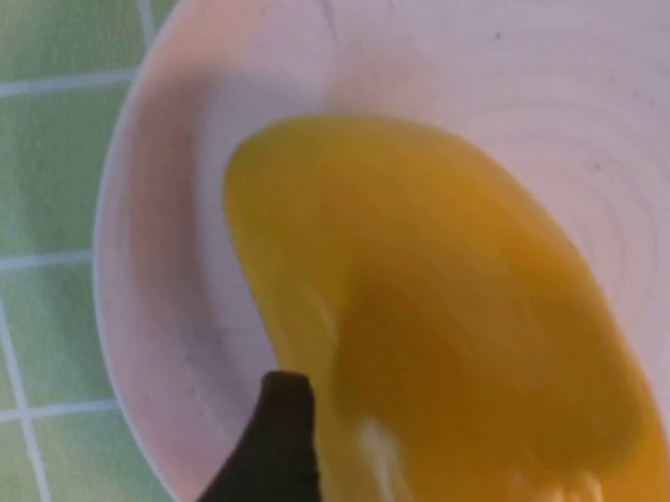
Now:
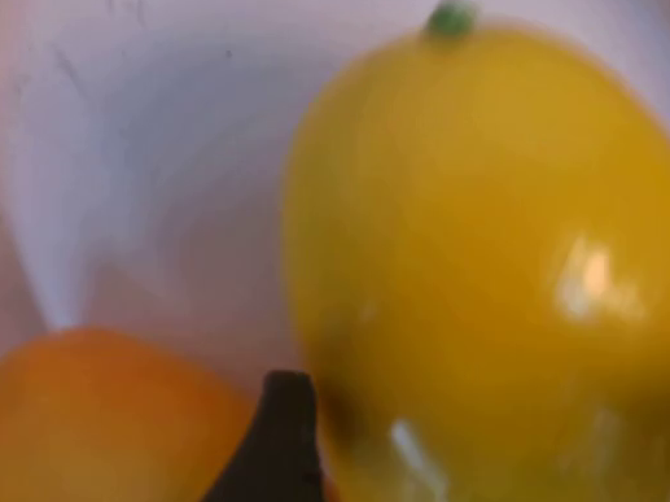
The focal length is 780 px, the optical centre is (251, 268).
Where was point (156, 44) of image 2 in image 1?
[427, 5]
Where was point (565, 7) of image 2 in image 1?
out of view
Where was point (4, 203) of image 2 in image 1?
[202, 121]
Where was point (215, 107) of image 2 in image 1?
[463, 82]
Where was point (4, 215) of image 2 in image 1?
[197, 134]
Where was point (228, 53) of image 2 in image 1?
[495, 35]
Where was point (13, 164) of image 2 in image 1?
[228, 83]
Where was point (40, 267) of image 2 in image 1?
[215, 196]
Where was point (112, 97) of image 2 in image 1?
[360, 45]
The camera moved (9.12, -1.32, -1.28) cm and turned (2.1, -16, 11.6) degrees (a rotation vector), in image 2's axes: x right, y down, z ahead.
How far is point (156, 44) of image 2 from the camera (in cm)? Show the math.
Match in image 1: (427, 5)
Lens distortion: small
With the camera's turn undone = (427, 5) rotated by (-2.1, 16, -11.6) degrees = (610, -44)
Parallax in x = 610 − 156 = 454 px
Pixels from centre = 610 − 251 = 359 px
Depth = (focal length × move right − pixels from centre × move ahead) / parallax = (780 × 9.12 − 359 × (-1.28)) / 454 = (7113.6 − (-459.52)) / 454 = 7573.12 / 454 = 16.7 cm
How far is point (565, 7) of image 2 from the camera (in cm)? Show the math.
Match in image 1: out of view, so can't triangulate
Depth by eye ≈ 14.5 cm
